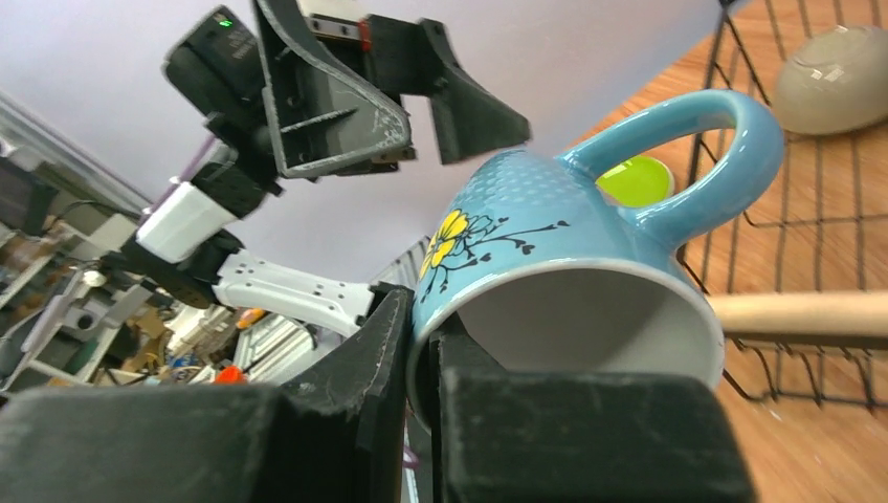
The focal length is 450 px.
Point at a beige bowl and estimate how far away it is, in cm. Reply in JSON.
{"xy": [830, 91], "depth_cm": 43.3}
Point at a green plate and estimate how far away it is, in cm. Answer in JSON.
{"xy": [637, 182], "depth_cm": 59.9}
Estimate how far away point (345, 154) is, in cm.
22.3
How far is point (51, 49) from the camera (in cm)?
59.9
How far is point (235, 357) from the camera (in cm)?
118.2
